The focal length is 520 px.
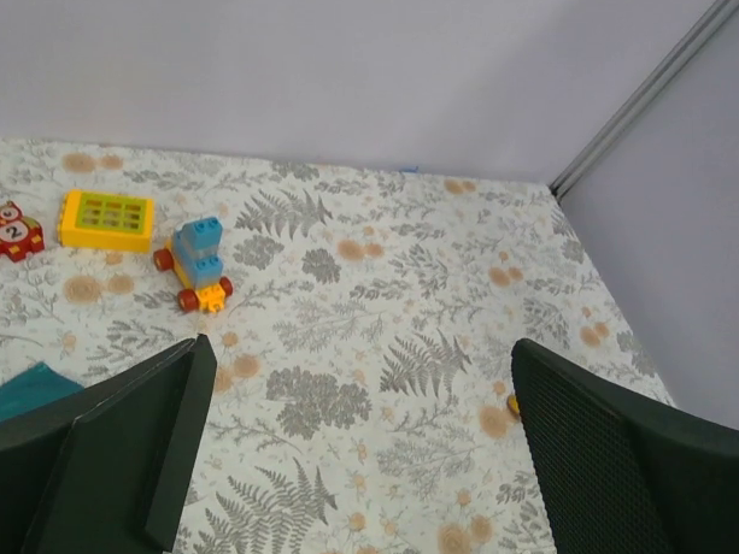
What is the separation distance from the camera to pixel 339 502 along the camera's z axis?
55.5 cm

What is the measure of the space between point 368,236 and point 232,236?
8.26 inches

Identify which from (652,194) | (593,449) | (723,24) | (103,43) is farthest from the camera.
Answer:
(652,194)

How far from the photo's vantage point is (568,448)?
0.348 feet

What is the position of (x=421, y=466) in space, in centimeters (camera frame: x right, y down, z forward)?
(6.2, 22.6, 61.5)

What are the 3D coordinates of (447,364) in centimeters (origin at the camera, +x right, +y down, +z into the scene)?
(10.8, 12.1, 71.8)

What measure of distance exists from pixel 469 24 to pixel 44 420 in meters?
0.767

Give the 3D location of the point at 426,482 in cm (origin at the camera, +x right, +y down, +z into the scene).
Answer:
(6.6, 24.1, 60.6)

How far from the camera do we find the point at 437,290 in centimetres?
79.3

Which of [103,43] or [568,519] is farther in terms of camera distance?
[103,43]

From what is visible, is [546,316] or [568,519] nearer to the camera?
[568,519]

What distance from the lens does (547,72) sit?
843 millimetres

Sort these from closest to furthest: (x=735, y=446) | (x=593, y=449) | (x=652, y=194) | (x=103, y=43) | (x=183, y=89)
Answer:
(x=735, y=446) → (x=593, y=449) → (x=103, y=43) → (x=183, y=89) → (x=652, y=194)

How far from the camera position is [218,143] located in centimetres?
77.6

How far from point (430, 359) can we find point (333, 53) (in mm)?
438

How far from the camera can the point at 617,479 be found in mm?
85

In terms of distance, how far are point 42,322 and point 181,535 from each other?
268 mm

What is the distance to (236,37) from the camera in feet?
2.114

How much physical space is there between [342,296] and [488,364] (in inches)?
9.12

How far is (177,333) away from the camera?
0.596 meters

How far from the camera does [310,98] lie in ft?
2.478

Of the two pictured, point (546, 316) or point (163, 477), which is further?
point (546, 316)

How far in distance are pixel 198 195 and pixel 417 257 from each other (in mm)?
340
